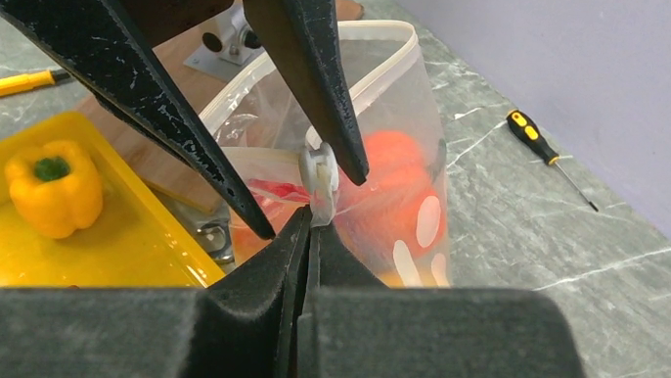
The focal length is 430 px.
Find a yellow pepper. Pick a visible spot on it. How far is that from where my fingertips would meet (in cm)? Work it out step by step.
Where the fingertips would meet: at (312, 219), depth ≈ 14.9 cm
Yellow pepper: at (54, 182), depth ≈ 35.7 cm
Forward = object depth − fingertip depth = 35.7 − 14.9 = 20.8 cm
Right of the fingertips ≈ -22.7 cm
Down from the fingertips ≈ -0.4 cm
Straight-line distance = √(forward² + right² + down²) = √(20.8² + (-22.7)² + (-0.4)²) = 30.8 cm
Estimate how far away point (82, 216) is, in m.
0.389
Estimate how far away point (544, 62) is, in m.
0.545
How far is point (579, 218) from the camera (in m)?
0.488
